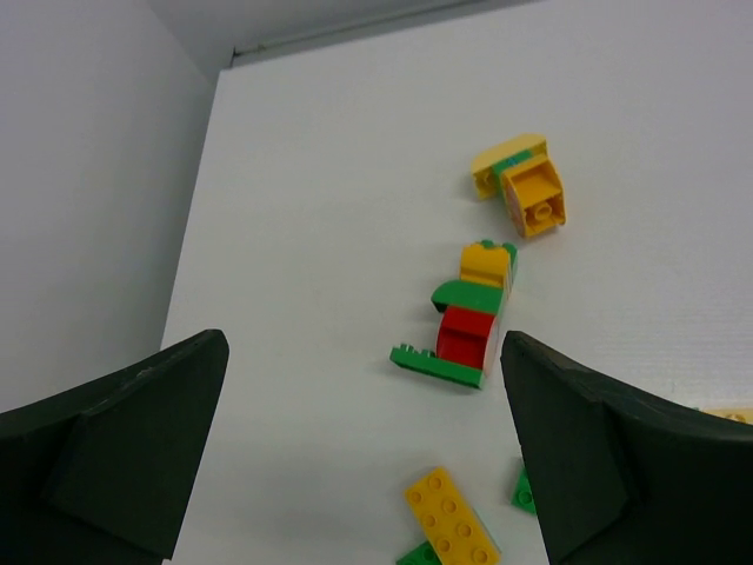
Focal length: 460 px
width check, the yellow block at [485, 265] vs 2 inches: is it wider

no

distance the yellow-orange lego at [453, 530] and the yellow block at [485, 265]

about 6.7 inches

